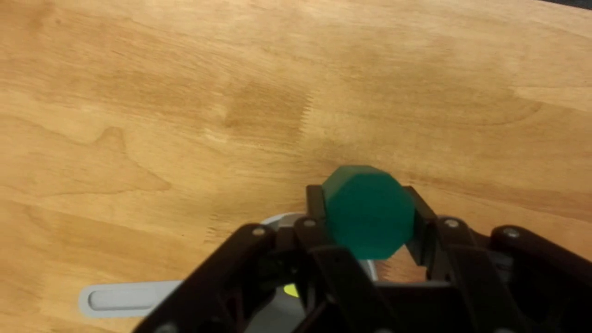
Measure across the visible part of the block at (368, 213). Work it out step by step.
Actual size ≈ 4.5 cm
Edges: (329, 176), (402, 245)
Size in the image = √((402 - 329)² + (245 - 176)²) = 100 px
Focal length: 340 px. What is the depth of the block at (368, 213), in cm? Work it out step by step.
Distance from the camera = focal length · actual size / size in the image = 340 · 4.5 / 100 = 15.3 cm
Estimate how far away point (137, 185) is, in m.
0.252
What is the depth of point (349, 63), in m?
0.246
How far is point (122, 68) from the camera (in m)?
0.253
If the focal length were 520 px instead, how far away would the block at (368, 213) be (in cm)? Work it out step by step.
Distance from the camera = focal length · actual size / size in the image = 520 · 4.5 / 100 = 23.4 cm
